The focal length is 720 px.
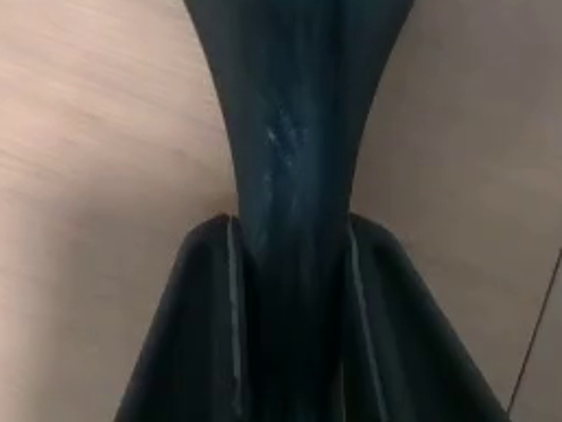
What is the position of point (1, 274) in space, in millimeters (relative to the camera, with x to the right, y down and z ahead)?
(-56, 13, 140)

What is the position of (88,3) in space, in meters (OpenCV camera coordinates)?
(-0.040, -0.043, 0.148)

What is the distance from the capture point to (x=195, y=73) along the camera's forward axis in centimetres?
14.6

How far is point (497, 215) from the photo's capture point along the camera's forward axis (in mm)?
141

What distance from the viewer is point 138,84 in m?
0.146

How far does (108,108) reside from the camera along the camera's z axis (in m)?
0.146

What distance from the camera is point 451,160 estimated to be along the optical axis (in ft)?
0.466

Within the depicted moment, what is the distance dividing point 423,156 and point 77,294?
7.3cm

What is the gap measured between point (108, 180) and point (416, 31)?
0.068 metres

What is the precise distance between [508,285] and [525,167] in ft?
0.076

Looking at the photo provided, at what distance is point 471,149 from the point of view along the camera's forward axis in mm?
142

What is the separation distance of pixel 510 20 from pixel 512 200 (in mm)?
35

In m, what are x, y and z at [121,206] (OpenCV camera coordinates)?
(-0.032, -0.001, 0.143)

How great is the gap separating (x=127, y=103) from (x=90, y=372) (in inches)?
2.15

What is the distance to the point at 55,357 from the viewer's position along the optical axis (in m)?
0.136

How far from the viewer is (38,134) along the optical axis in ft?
0.477

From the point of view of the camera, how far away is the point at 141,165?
0.144 m
